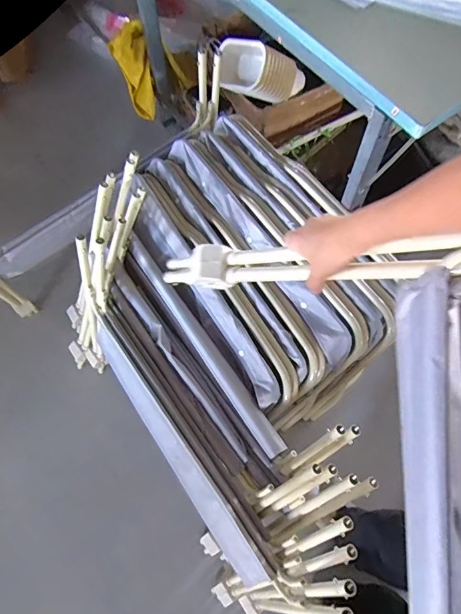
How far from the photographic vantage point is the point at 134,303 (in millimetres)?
1019

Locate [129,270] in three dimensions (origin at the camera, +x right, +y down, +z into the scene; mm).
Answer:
(-264, -95, 1082)

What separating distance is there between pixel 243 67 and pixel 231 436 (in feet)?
3.696

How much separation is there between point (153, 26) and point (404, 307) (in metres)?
1.327

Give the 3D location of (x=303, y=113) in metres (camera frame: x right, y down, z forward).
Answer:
(0.238, -0.632, 1.363)

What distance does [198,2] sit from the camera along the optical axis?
5.848ft

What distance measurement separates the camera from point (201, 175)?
3.483 feet

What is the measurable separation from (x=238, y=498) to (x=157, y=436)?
240 millimetres

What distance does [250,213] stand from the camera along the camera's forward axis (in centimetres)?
98.6

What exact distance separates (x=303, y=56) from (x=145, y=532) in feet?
4.084

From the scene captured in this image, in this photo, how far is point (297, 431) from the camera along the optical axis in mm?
1221

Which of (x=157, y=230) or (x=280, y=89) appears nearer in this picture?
(x=157, y=230)

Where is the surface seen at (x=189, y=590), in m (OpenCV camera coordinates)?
(-0.112, 0.781, 1.140)

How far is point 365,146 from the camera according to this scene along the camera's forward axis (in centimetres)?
79.5

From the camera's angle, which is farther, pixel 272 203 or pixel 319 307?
pixel 272 203

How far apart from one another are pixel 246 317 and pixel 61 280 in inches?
28.15

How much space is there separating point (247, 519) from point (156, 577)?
19.86 inches

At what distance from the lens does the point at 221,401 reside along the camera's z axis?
36.74 inches

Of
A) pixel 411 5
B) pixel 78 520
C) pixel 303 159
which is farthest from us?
pixel 303 159

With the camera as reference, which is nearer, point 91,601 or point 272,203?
point 272,203

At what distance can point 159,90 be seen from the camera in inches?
60.10

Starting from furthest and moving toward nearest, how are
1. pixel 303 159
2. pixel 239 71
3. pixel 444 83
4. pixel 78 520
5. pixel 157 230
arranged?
pixel 303 159 → pixel 239 71 → pixel 78 520 → pixel 157 230 → pixel 444 83

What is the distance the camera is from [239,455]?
889 millimetres
